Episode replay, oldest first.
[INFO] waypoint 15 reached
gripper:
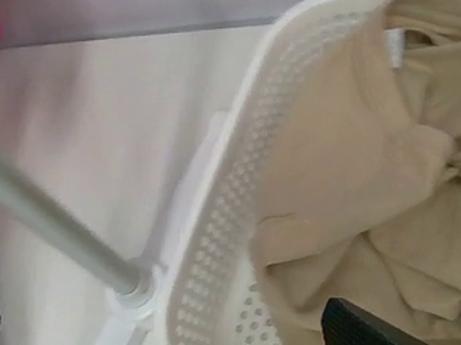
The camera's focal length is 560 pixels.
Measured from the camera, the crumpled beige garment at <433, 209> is 38.3 cm away.
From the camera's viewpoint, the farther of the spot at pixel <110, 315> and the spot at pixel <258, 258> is the spot at pixel <110, 315>.
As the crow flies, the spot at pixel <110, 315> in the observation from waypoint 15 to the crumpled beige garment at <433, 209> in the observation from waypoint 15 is 27.3 cm.
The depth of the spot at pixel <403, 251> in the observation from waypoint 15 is 38.2 cm.
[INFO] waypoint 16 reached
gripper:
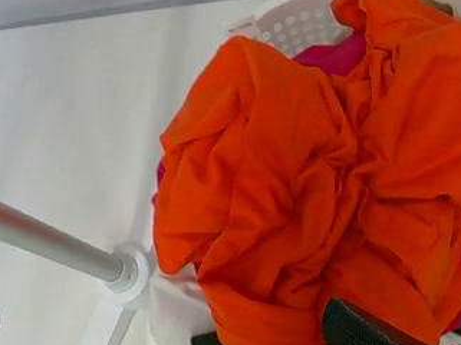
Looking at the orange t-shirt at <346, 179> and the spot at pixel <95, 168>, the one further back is the spot at pixel <95, 168>.
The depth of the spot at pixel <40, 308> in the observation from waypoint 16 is 53.8 cm.
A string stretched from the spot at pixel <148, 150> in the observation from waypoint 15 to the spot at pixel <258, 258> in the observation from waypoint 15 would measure 27.3 cm.
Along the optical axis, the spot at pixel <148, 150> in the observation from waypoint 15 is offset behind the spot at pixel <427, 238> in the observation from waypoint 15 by 18.3 cm.
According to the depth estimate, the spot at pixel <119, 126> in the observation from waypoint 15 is 58.6 cm from the camera.
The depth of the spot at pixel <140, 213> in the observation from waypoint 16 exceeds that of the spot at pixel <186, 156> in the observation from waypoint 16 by 18.0 cm.
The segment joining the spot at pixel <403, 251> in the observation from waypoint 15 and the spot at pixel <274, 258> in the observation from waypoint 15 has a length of 11.5 cm.
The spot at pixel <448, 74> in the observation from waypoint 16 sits 31.5 cm from the camera.
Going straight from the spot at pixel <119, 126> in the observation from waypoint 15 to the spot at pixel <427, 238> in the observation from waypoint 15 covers 33.3 cm.
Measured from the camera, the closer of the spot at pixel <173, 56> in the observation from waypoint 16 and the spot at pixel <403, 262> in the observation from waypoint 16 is the spot at pixel <403, 262> in the observation from waypoint 16.
